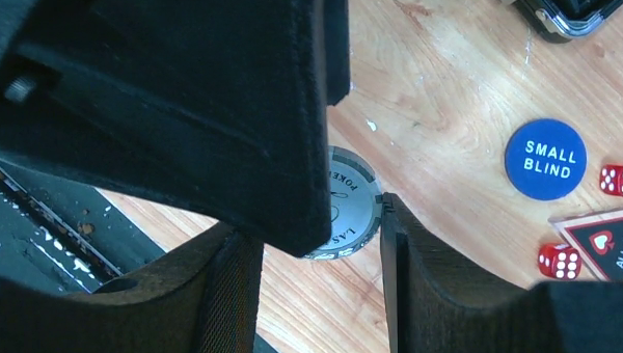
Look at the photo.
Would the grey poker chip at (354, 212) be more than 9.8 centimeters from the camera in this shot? Yes
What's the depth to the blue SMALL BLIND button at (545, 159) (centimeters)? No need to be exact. Approximately 25 centimeters
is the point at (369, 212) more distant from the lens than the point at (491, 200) No
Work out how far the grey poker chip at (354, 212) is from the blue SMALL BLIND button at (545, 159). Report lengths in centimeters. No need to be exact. Approximately 16 centimeters
